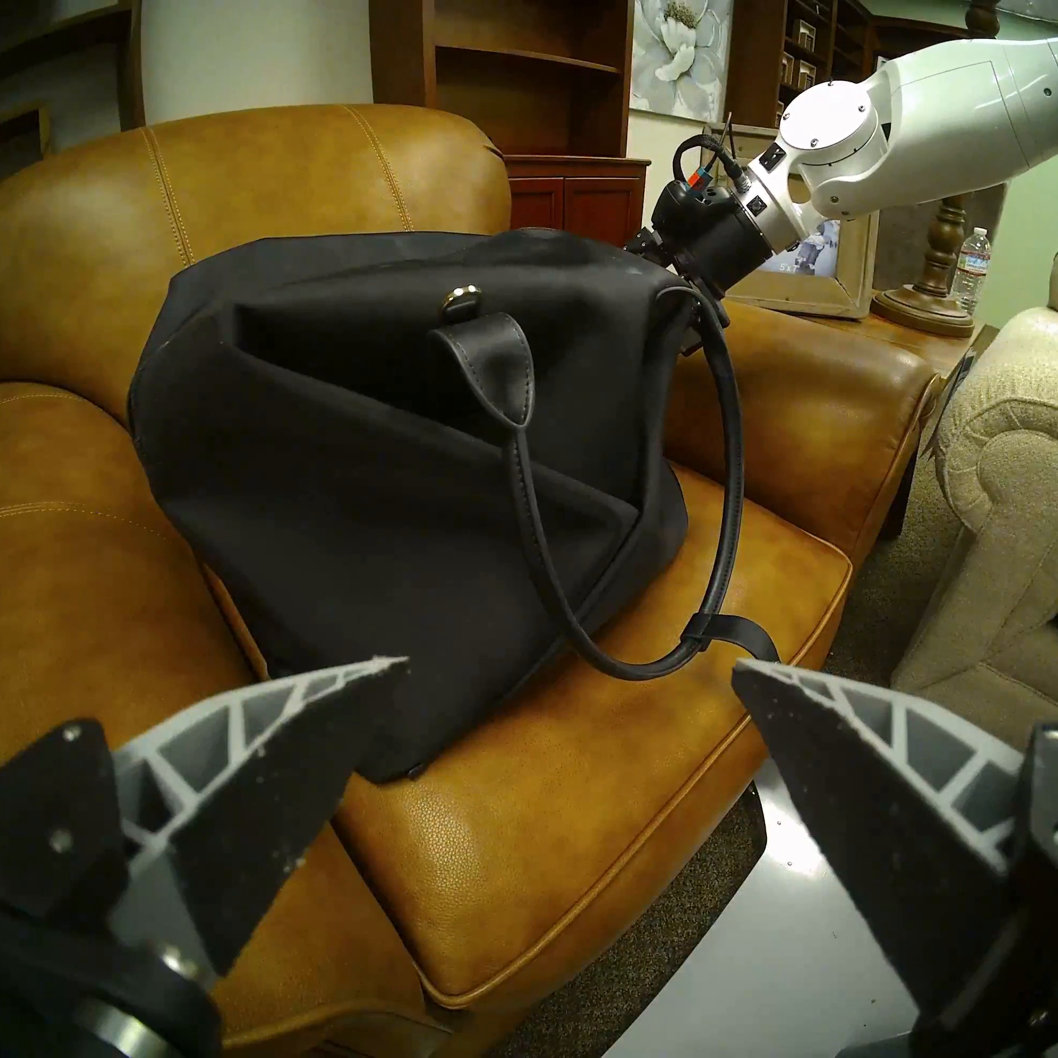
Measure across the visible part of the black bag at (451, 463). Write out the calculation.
True span ≈ 30.2 cm
Opposite edges: (380, 234), (520, 685)
Span in pixels = sqrt((520 - 380)^2 + (685 - 234)^2) = 472 px
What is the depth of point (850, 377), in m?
0.544
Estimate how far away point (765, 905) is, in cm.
59.6
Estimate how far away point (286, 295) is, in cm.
18.7
